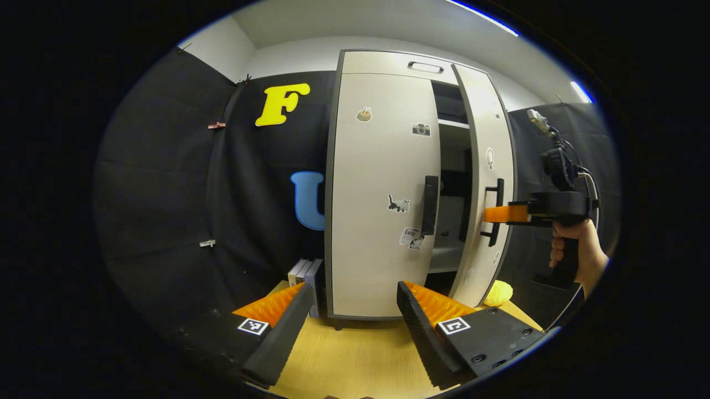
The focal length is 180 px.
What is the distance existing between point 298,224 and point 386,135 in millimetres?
587

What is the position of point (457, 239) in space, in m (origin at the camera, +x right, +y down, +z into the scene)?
(0.467, 0.189, 0.683)

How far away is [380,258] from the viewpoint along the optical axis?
0.407 m

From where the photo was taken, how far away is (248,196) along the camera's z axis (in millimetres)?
744

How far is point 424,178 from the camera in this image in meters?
0.377

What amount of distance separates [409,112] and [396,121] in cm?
4.3

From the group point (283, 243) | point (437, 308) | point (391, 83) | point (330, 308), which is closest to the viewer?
point (437, 308)

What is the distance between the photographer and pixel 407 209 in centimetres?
38.8

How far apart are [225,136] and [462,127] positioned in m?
1.023

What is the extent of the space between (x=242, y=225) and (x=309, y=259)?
414 millimetres

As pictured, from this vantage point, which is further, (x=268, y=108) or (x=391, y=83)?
(x=268, y=108)

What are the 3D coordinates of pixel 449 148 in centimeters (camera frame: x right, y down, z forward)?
(40.3, -25.6, 63.2)

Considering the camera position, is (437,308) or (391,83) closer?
(437,308)

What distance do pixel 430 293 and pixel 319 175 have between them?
0.695 metres

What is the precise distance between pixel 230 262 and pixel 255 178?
21.85 inches

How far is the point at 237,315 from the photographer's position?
0.070 metres

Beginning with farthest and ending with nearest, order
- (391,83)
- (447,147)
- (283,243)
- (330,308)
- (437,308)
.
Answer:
(283,243) > (447,147) > (330,308) > (391,83) > (437,308)

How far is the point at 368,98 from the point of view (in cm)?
36.9

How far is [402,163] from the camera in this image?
378mm

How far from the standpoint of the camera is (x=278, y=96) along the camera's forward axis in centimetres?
71.1

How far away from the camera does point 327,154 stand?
38.8 centimetres

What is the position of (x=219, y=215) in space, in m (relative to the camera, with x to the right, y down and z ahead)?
(-0.677, 0.079, 0.712)
